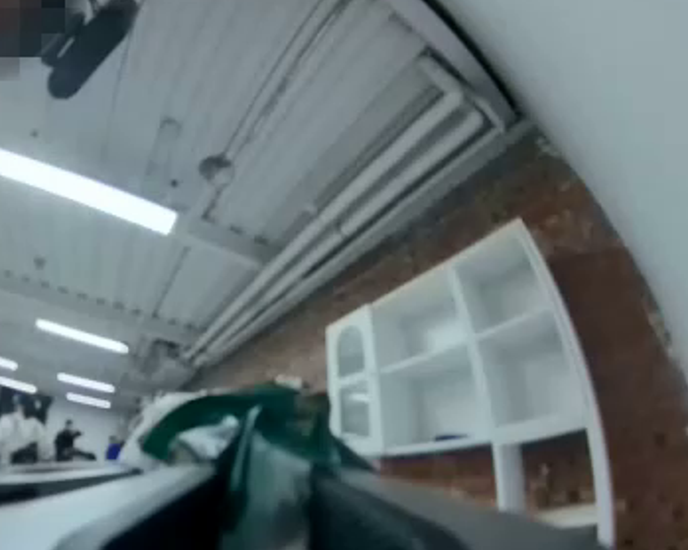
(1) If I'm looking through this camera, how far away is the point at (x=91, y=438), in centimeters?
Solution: It's 294.8 centimeters away.
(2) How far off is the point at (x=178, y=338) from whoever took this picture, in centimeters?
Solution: Looks like 325.2 centimeters.
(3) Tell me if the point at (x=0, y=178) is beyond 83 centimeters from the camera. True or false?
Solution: true
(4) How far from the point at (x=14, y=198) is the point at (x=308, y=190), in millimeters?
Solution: Estimated: 2373 millimeters.
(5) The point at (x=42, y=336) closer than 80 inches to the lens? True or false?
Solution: false
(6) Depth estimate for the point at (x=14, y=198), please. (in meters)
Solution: Somewhere near 1.476 meters.
